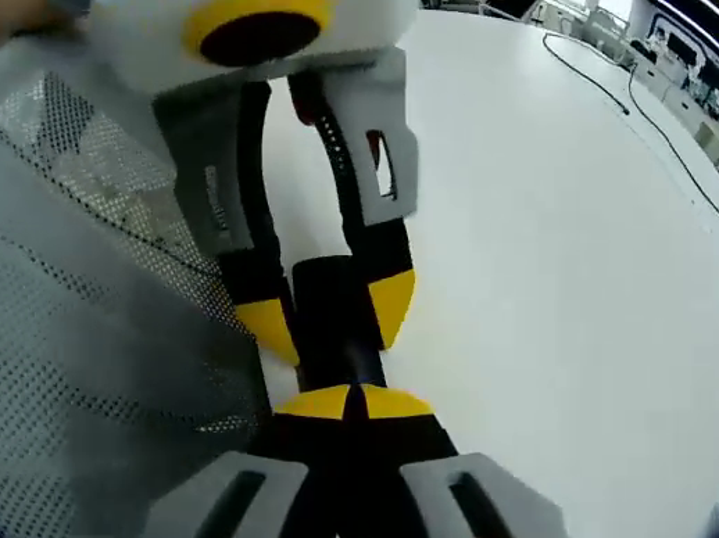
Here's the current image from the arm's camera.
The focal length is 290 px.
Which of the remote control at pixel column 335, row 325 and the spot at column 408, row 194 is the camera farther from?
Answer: The remote control at pixel column 335, row 325
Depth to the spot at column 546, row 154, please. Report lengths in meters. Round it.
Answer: 0.23 m
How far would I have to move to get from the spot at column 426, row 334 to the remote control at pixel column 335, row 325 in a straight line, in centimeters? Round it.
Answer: 5 cm
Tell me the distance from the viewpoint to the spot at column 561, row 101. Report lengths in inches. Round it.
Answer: 11 in
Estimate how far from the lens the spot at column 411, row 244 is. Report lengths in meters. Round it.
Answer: 0.18 m
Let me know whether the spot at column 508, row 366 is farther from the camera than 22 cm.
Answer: No
